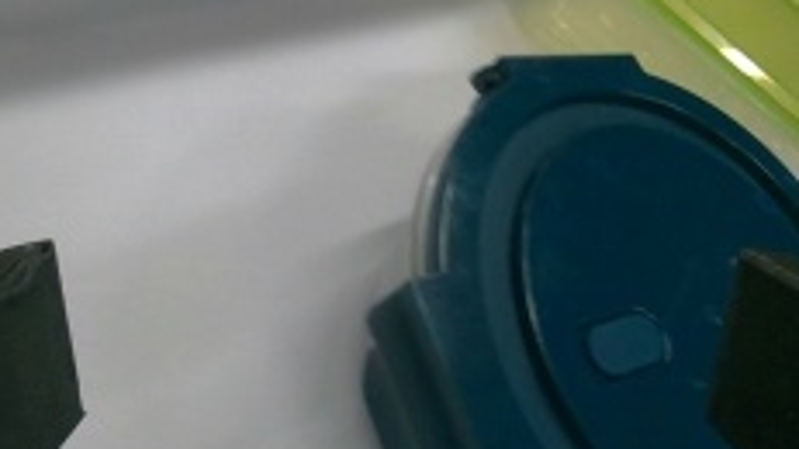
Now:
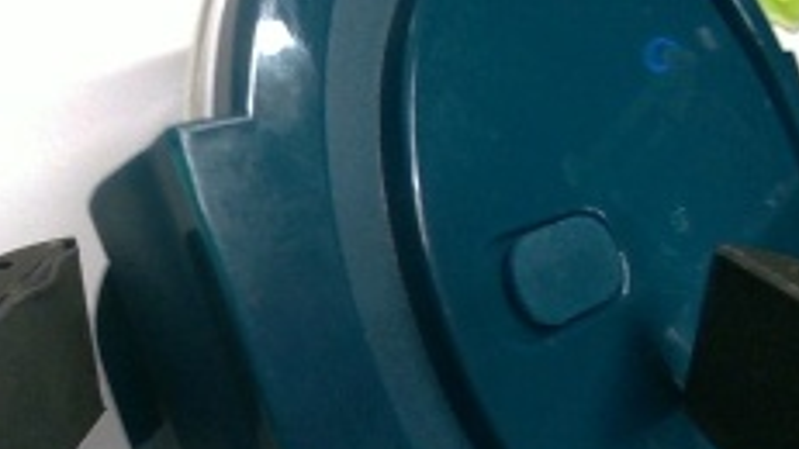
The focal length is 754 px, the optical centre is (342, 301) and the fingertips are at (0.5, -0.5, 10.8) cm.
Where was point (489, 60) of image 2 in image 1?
[573, 231]
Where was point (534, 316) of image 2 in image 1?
[604, 369]
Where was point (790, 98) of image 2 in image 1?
out of view
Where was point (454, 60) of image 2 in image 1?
[552, 231]
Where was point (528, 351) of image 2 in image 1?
[602, 389]
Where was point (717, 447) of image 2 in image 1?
out of view
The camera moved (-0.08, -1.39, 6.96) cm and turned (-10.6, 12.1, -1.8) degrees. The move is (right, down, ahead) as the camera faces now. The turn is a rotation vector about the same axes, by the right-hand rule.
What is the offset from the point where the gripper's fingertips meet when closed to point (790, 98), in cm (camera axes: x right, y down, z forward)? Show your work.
Same point in image 1: out of view, so can't triangulate
Estimated depth ≈ 14.2 cm
Right of the camera = (x − centre x) × depth / focal length = (790 − 342) × 14.2 / 754 = 8.4 cm
Down from the camera = (y − centre y) × depth / focal length = (98 − 301) × 14.2 / 754 = -3.8 cm
Offset = (right, down, depth) − fingertips = (8.4, -3.8, 14.2) − (0.5, -0.5, 10.8) = (7.9, -3.3, 3.4) cm
Between the fingers? no
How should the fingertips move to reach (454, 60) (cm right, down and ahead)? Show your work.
Same point in image 1: (552, 231)
Lens distortion: small
With the camera's turn undone = (552, 231) rotated by (10.6, -12.1, 1.8) degrees = (396, 95)
Shift in x = 396 − 454 = -58 px
Pixels from centre = 396 − 342 = 54 px
Depth = (focal length × move right − pixels from centre × move ahead) / shift = (754 × (-0.08) − 54 × 6.96) / (-58) = (-60.32 − 375.84) / (-58) = -436.16 / (-58) = 7.5 cm
Right of the camera = (x − centre x) × depth / focal length = (454 − 342) × 7.5 / 754 = 1.1 cm
Down from the camera = (y − centre y) × depth / focal length = (60 − 301) × 7.5 / 754 = -2.4 cm
Offset = (right, down, depth) − fingertips = (1.1, -2.4, 7.5) − (0.5, -0.5, 10.8) = (0.6, -1.9, -3.3) cm
Between the fingers? no
